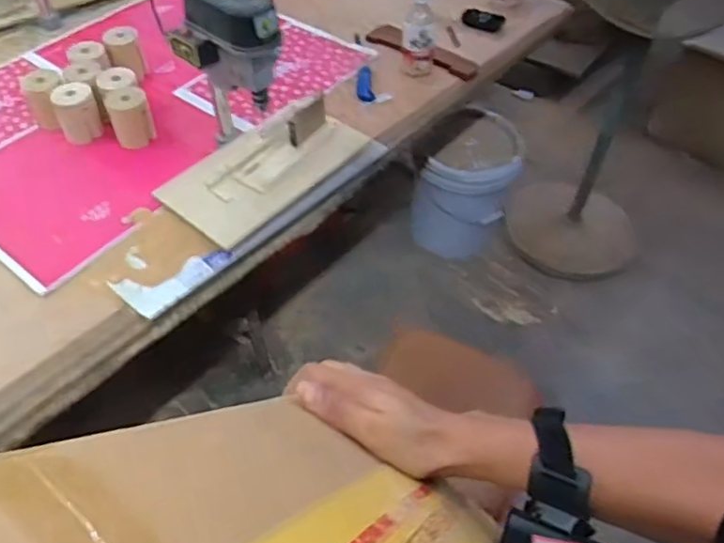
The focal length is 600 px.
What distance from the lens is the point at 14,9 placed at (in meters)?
1.46

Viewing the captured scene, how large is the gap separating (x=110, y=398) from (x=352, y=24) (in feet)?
3.85

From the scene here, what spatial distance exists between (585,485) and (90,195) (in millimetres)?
1017

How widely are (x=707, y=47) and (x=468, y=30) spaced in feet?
2.58

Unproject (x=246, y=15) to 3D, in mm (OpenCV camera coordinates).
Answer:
(-170, -376, 861)

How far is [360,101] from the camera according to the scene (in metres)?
1.29

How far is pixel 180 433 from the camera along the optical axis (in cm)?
30.9

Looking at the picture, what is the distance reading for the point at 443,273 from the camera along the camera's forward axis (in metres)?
1.72

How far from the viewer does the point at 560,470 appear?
15.58 inches

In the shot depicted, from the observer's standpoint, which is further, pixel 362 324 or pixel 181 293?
pixel 362 324

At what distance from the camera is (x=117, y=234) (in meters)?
1.04

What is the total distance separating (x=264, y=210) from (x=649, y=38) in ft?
3.63

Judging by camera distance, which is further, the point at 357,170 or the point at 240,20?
the point at 357,170

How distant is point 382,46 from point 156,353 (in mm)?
930

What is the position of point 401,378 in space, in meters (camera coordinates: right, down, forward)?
(0.080, 0.221, 1.280)

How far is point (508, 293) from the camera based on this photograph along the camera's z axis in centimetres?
171.3

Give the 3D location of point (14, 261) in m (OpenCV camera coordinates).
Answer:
(-0.590, -0.017, 0.993)

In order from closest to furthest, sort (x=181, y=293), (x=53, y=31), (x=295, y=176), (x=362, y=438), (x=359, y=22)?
1. (x=362, y=438)
2. (x=181, y=293)
3. (x=295, y=176)
4. (x=53, y=31)
5. (x=359, y=22)

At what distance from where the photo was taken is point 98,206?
1.09m

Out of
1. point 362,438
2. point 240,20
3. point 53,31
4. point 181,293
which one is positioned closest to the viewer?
point 362,438

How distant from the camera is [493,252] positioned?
1814 mm

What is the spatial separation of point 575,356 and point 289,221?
994 millimetres

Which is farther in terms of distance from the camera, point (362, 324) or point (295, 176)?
point (362, 324)
